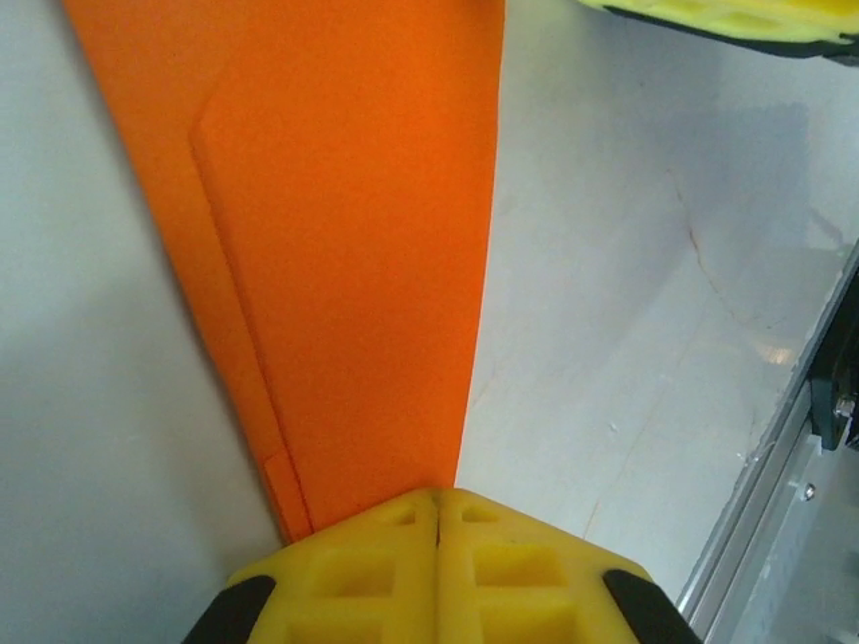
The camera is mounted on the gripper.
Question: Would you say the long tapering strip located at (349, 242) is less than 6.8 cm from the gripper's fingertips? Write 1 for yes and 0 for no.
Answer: 1

